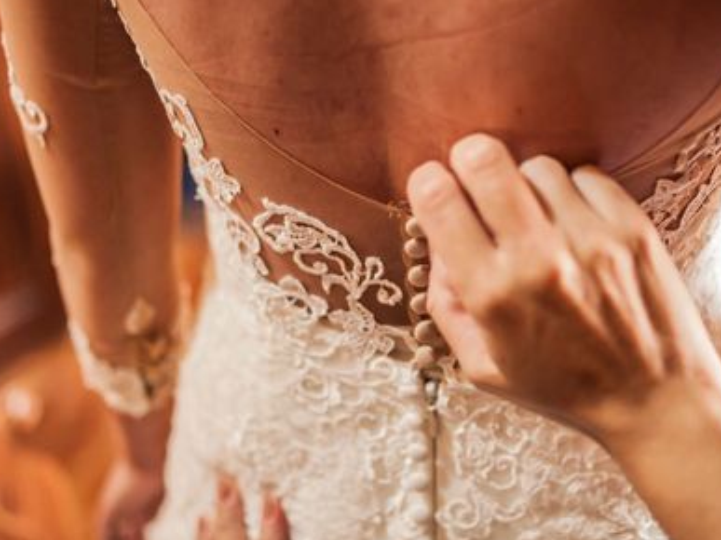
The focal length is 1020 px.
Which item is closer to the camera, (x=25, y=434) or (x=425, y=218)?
(x=425, y=218)

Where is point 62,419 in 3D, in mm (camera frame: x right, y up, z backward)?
(-671, -337, -2362)

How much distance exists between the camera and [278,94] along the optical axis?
0.54 m

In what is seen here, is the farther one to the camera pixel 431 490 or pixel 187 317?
pixel 187 317

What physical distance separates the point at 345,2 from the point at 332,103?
6 cm

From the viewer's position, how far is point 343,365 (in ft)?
2.26

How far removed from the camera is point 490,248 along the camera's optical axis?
478 millimetres

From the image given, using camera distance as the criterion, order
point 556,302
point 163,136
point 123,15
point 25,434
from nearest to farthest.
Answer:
point 556,302 < point 123,15 < point 163,136 < point 25,434

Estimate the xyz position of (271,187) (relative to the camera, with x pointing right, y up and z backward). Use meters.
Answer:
(-0.05, 0.05, -0.60)

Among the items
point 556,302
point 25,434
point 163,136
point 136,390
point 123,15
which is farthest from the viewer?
point 25,434

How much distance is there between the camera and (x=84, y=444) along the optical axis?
7.59 ft

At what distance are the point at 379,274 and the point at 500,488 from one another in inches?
6.9

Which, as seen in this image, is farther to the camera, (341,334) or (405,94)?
(341,334)

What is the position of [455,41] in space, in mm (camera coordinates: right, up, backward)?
(46, 111, -488)

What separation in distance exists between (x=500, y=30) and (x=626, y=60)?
6cm

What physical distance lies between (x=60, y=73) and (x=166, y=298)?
255 millimetres

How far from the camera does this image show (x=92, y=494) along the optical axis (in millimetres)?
2183

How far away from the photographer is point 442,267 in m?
0.53

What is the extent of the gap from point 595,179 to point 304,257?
0.68 feet

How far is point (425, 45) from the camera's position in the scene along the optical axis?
0.49 metres

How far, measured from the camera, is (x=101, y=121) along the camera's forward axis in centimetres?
72

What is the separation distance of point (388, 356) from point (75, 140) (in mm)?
270

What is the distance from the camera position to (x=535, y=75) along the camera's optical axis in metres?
0.49
